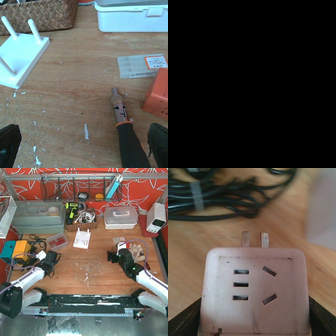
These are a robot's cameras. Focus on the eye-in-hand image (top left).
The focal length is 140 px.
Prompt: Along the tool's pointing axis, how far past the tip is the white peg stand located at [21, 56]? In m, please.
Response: ~0.256 m

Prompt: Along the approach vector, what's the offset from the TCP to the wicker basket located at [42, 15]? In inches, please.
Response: ~12.6 in

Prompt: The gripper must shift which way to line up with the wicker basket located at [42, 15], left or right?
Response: left

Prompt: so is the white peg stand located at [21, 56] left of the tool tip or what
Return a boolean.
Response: true

